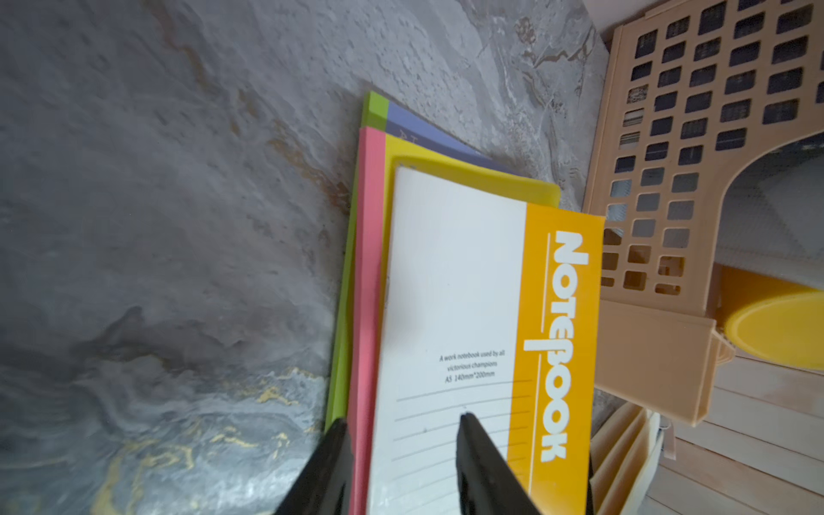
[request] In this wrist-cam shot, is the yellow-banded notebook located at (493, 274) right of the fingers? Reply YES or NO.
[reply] YES.
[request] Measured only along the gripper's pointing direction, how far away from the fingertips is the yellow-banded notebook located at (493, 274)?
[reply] 6.3 cm.
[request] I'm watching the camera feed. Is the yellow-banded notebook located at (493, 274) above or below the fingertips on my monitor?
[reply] Above.
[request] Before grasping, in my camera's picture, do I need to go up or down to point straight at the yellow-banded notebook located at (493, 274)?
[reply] Up.
